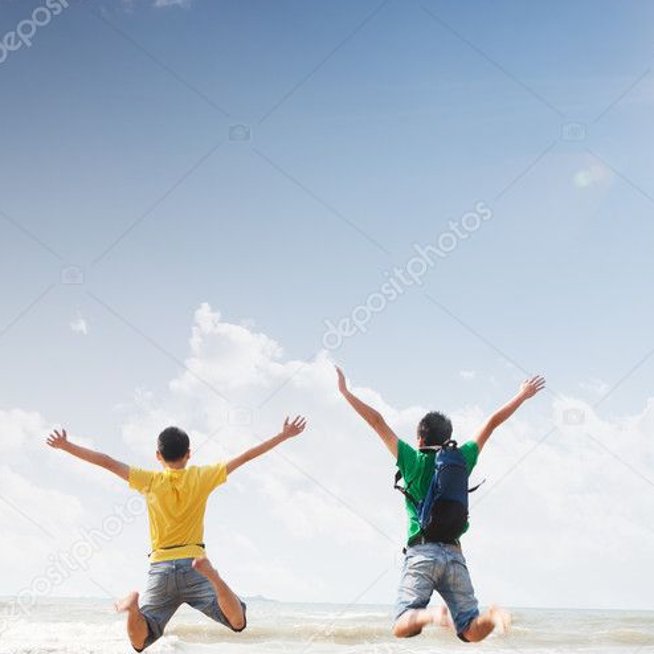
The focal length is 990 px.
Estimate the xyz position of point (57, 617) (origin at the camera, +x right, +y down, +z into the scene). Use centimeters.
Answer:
(-830, 904, 3040)

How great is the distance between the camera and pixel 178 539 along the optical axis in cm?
799

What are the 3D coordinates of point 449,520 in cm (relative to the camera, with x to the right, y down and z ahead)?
(97, 155, 778)

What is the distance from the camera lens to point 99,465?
7605mm

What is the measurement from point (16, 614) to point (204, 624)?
8938 millimetres

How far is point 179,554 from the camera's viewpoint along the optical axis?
7970 mm

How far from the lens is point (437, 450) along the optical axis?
7.71m

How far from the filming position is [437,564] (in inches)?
305

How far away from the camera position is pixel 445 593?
776 cm

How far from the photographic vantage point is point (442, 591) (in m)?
7.77

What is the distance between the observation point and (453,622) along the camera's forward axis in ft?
24.7

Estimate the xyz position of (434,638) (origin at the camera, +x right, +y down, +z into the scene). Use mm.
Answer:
(2659, 7756, 24246)

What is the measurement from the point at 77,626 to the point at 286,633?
566 centimetres

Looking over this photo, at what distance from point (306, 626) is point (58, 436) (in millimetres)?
21659

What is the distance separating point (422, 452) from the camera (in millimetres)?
7778
